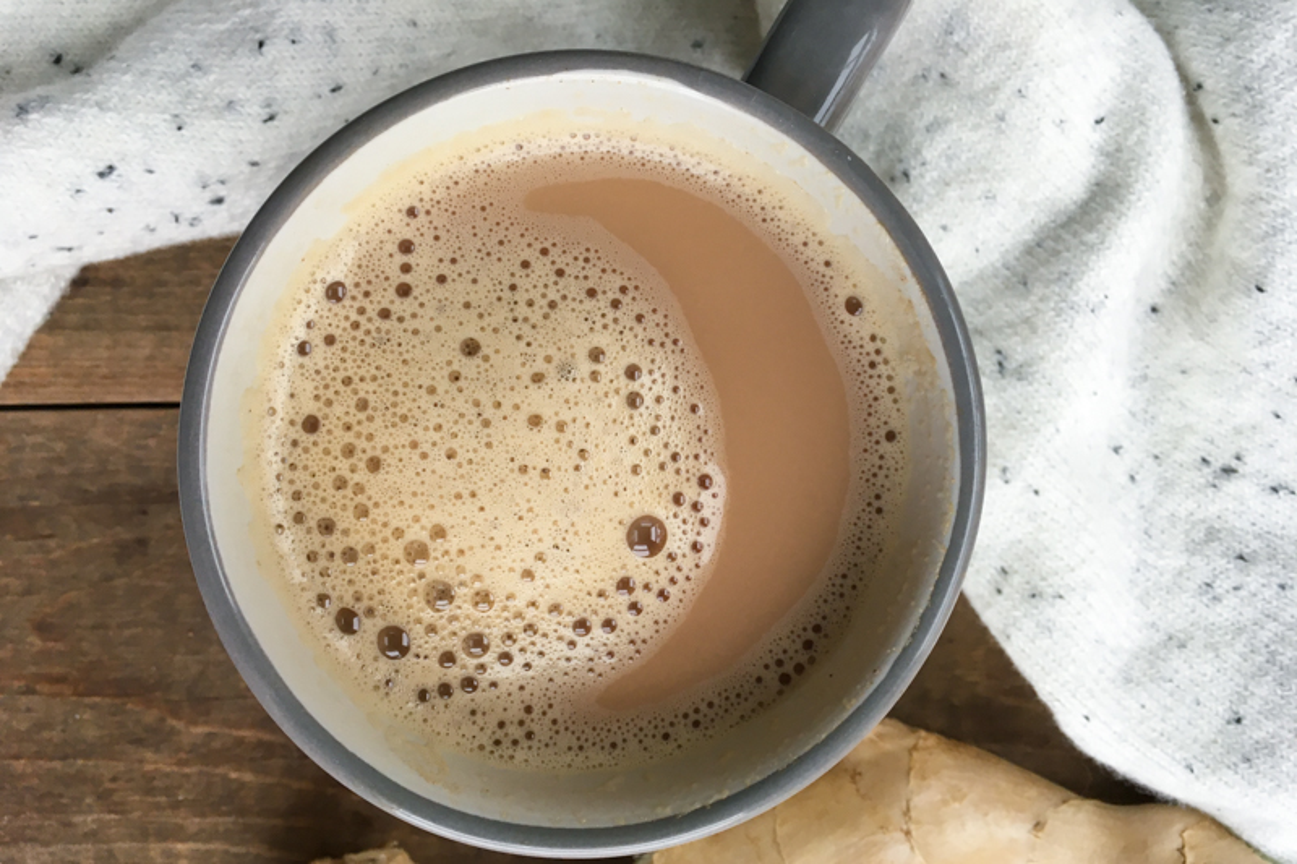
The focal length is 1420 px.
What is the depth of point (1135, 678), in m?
0.203
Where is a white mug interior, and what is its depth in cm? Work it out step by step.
Location: (727, 751)
Endpoints: (409, 122), (746, 783)
Span in pixels = sqrt((746 - 409)**2 + (783 - 122)**2) = 742 px
Actual span ~ 8.5 cm
Distance from the camera = focal length * actual span / span in pixels = 1420 * 8.5 / 742 = 16.3 cm
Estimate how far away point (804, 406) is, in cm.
17.4
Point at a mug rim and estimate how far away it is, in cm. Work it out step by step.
Location: (573, 835)
Endpoints: (268, 705), (903, 213)
Span in pixels = sqrt((903 - 268)**2 + (705 - 213)**2) = 803 px
Actual span ~ 8.8 cm
Distance from the camera = focal length * actual span / span in pixels = 1420 * 8.8 / 803 = 15.6 cm
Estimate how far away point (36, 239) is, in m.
0.194
